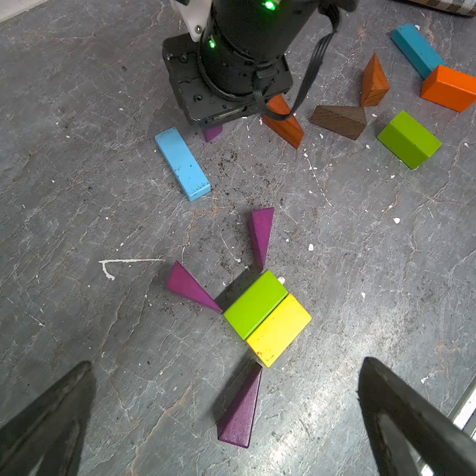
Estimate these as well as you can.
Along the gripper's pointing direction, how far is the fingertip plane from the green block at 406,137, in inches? 10 inches forward.
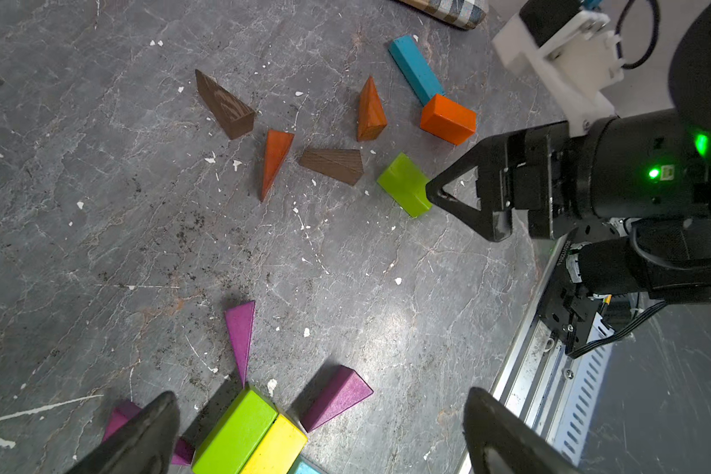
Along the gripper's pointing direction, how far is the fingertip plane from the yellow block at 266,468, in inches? 2 inches forward.
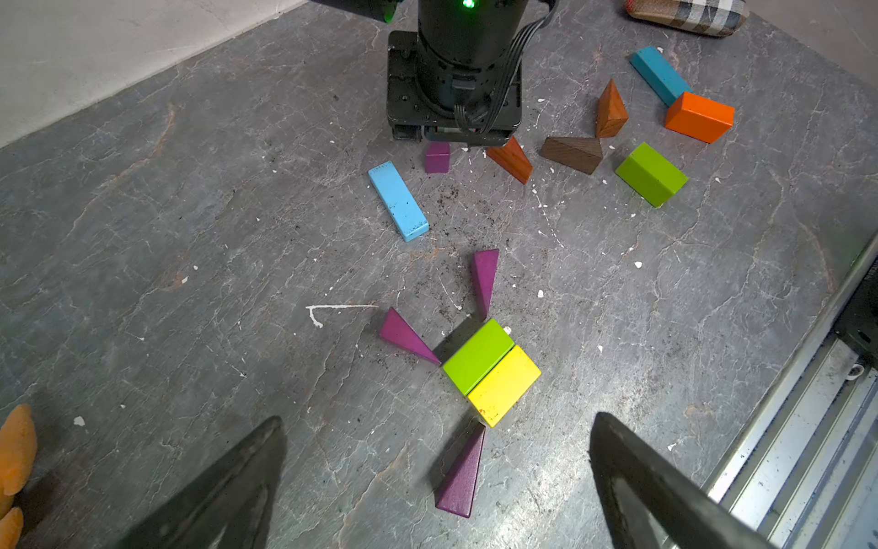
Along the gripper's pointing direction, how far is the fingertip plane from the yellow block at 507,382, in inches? 5 inches forward.
